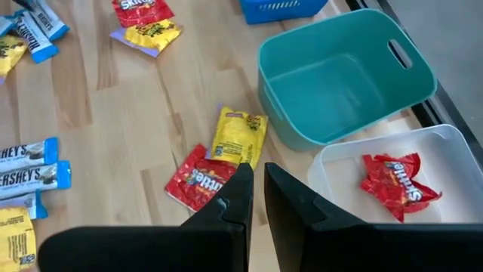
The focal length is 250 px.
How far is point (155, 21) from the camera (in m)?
0.380
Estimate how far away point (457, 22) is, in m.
1.654
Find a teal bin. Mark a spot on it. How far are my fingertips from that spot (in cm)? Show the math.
Where the fingertips would meet: at (263, 176), depth: about 10.9 cm
Teal bin: at (343, 75), depth: about 37.7 cm
Forward = object depth - fingertip depth = 37.7 - 10.9 = 26.8 cm
Right of the fingertips: about 14.9 cm
Down from the fingertips: about -10.9 cm
Distance = sqrt(forward^2 + right^2 + down^2) = sqrt(26.8^2 + 14.9^2 + (-10.9)^2) = 32.5 cm
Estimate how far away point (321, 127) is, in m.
0.346
